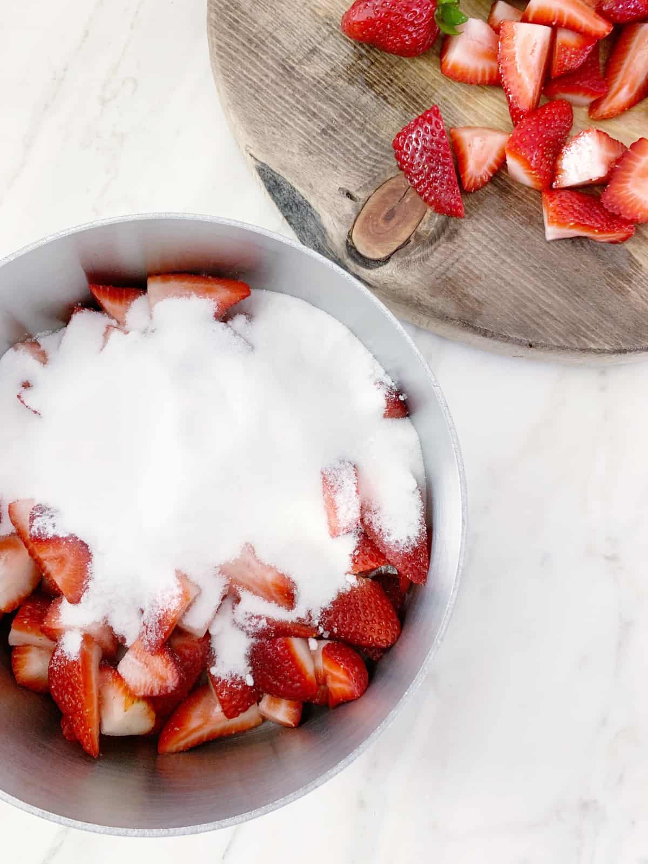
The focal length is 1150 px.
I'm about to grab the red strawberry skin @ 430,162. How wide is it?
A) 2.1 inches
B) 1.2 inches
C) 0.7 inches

C

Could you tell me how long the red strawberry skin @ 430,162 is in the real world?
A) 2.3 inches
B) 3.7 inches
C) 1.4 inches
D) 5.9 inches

C

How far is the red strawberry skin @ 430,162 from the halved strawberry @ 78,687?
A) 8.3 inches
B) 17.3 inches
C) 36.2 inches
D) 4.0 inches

A

